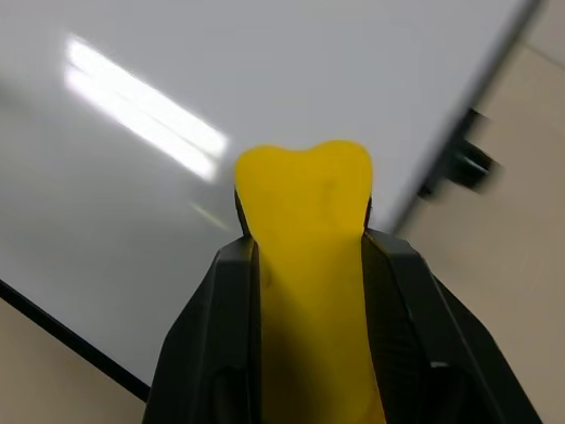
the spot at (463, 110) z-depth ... 153 millimeters
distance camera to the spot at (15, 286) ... 136 millimeters
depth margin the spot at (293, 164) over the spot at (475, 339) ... 37 millimeters
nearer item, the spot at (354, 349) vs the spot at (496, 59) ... the spot at (354, 349)
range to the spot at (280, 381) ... 92 millimeters
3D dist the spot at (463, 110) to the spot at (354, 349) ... 103 millimeters
